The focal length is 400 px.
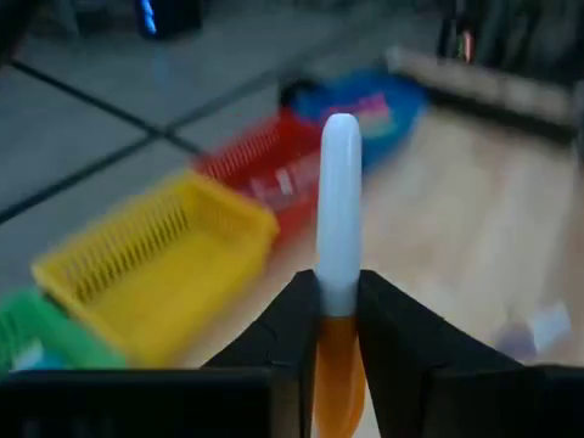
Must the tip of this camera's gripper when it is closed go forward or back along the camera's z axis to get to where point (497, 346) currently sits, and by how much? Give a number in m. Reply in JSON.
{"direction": "forward", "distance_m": 0.198}

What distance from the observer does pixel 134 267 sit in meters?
0.356

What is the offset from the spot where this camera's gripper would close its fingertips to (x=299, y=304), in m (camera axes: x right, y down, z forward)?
(-0.012, -0.002, -0.026)

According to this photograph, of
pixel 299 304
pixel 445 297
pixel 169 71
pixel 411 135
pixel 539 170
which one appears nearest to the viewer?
pixel 299 304

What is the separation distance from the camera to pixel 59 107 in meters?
2.400

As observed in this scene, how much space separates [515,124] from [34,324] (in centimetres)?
60.7

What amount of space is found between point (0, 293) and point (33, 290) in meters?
1.396

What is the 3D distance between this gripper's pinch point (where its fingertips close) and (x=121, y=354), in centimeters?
18.8

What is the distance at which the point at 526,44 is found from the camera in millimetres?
2437

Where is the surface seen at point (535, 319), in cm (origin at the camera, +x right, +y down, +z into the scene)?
(20.8, 8.5, 32.6)

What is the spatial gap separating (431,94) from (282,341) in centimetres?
63.8

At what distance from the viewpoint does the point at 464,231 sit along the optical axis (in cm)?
40.4

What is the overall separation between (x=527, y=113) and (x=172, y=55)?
9.887 feet

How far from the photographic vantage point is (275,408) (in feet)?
0.123

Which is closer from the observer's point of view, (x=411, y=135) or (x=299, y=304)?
(x=299, y=304)

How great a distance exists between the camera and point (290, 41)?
10.962 ft

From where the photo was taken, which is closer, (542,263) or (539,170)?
(542,263)

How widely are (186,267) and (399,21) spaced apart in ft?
13.224

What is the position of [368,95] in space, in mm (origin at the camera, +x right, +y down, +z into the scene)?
(108, -174, 555)

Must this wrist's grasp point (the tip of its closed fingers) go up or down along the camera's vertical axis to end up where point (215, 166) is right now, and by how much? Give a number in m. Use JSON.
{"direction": "up", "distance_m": 0.074}

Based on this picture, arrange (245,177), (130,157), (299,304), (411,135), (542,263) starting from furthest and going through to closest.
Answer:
(130,157) → (411,135) → (245,177) → (542,263) → (299,304)

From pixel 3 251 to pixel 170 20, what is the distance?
2472 millimetres

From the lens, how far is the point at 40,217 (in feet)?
5.473

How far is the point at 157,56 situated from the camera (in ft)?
9.972

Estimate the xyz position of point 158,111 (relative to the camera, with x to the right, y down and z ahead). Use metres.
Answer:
(-0.800, -0.647, 2.394)

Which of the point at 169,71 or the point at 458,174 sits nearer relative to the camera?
the point at 458,174

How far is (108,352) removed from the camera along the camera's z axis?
24.4cm
